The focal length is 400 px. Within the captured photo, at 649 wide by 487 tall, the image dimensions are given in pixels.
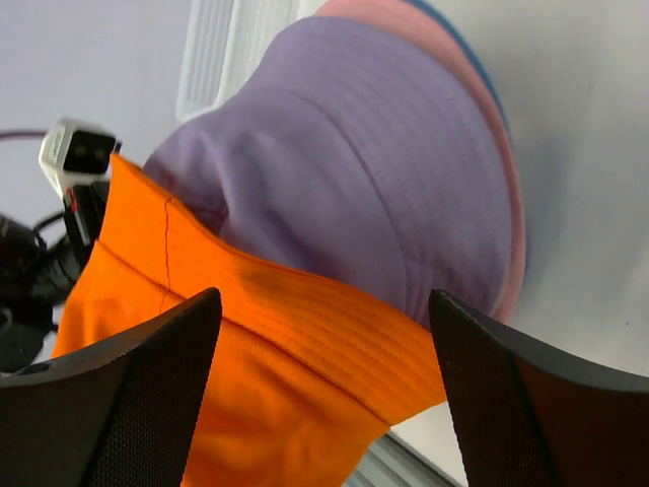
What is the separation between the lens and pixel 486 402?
9.4 centimetres

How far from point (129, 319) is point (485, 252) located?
17.3 cm

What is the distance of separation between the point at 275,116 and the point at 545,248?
217mm

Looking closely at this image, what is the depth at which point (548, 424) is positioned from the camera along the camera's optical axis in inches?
2.67

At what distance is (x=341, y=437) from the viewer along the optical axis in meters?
0.182

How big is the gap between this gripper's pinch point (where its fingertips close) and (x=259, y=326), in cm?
3.6

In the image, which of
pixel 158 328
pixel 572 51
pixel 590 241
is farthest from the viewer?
pixel 572 51

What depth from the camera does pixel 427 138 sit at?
0.168 meters

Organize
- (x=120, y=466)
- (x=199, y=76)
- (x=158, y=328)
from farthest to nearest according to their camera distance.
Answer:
(x=199, y=76), (x=158, y=328), (x=120, y=466)

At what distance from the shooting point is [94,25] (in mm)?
699

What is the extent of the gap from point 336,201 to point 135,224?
0.091 meters

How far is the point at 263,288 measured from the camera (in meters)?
0.155

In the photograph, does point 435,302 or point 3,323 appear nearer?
point 435,302

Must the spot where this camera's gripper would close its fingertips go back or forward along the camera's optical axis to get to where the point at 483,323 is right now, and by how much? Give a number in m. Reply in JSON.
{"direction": "back", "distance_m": 0.045}

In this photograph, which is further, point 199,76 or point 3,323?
point 199,76

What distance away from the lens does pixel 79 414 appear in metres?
0.064

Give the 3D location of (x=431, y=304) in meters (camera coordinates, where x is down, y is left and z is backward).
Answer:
(0.021, -0.037, -0.144)

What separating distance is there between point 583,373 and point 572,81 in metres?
0.284

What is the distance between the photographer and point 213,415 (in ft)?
0.573

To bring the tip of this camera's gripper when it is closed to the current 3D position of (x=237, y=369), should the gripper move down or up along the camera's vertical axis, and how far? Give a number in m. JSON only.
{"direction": "down", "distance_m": 0.037}

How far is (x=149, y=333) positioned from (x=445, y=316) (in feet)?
0.284

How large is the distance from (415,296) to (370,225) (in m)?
0.038

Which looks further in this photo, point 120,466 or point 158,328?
point 158,328

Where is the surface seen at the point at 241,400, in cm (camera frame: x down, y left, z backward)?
(6.7, 3.8, -17.3)

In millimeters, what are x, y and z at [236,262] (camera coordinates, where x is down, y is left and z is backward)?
(6, 35, -152)

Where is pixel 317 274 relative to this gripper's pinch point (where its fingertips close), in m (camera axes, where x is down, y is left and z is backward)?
(-0.005, 0.003, -0.014)

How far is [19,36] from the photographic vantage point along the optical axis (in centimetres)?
64.5
